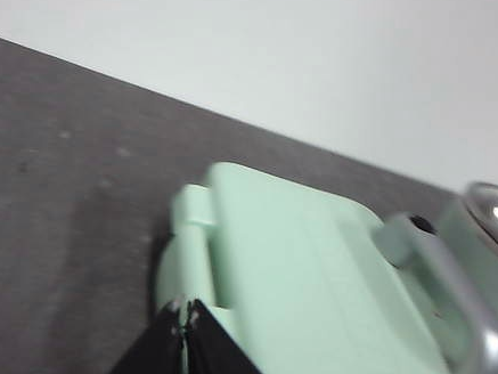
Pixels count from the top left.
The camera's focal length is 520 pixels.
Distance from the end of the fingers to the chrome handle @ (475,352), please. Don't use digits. Ten inches
